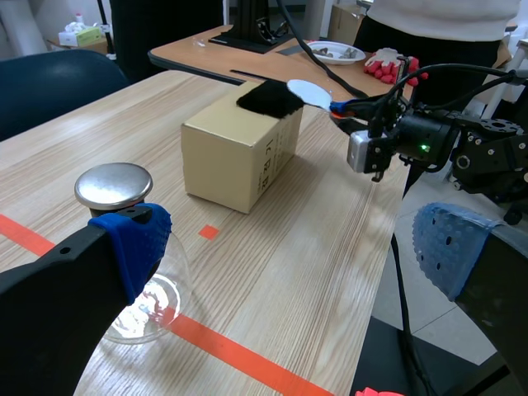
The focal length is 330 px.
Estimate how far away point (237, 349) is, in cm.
29.2
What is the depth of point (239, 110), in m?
0.418
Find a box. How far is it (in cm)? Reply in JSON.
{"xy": [237, 148], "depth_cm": 36.7}
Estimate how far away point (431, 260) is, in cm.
10.1
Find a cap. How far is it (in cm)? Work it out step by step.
Position in the image: (114, 186)
Endpoints: (75, 194), (151, 178)
Size in pixels = √((151 - 75)² + (194 - 178)²) = 78 px
True size ≈ 4.8 cm
Distance from the camera = focal length × true size / size in pixels = 330 × 4.8 / 78 = 20.3 cm
